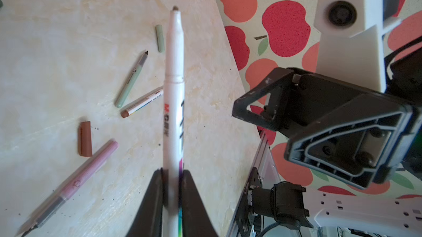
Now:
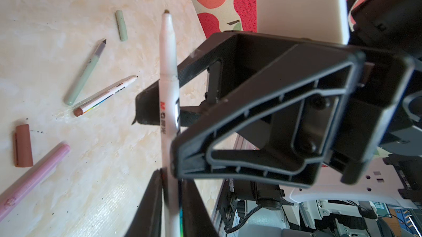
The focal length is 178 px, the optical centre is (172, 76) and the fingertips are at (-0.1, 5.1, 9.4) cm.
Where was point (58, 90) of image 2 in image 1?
[110, 94]
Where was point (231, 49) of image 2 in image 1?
[289, 80]
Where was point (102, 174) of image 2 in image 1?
[140, 171]
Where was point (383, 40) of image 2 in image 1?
[415, 89]
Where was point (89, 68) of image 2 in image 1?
[134, 76]
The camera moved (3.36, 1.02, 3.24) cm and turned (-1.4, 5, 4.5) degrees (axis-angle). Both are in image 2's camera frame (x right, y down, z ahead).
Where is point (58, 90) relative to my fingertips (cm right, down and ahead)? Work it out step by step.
Match in image 1: (110, 94)
Lens distortion: small
With the camera's turn undone = (110, 94) rotated by (1.4, -5, -4.5) degrees = (94, 96)
Shift in x = 94 - 58 = 36 px
Pixels from centre = 94 - 172 = -78 px
Depth = (focal length · move right - pixels from centre · move ahead) / shift = (178 · 3.36 - (-78) · 3.24) / 36 = (598.08 - (-252.72)) / 36 = 850.8 / 36 = 23.6 cm
Right of the camera ≈ -15.0 cm
Down from the camera ≈ 1.7 cm
From the fingertips = (right, down, depth) - fingertips = (-15.0, 1.7, 23.6) - (-0.1, 5.1, 9.4) = (-14.9, -3.4, 14.2) cm
Would closing now pinch that exact spot? no
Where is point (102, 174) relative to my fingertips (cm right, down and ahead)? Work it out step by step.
Match in image 1: (140, 171)
Lens distortion: small
With the camera's turn undone = (140, 171) rotated by (1.4, -5, -4.5) degrees = (132, 170)
Shift in x = 132 - 102 = 30 px
Pixels from centre = 132 - 172 = -40 px
Depth = (focal length · move right - pixels from centre · move ahead) / shift = (178 · 3.36 - (-40) · 3.24) / 30 = (598.08 - (-129.6)) / 30 = 727.68 / 30 = 24.3 cm
Right of the camera ≈ -9.4 cm
Down from the camera ≈ 12.5 cm
From the fingertips = (right, down, depth) - fingertips = (-9.4, 12.5, 24.3) - (-0.1, 5.1, 9.4) = (-9.3, 7.4, 14.9) cm
Would closing now pinch that exact spot? no
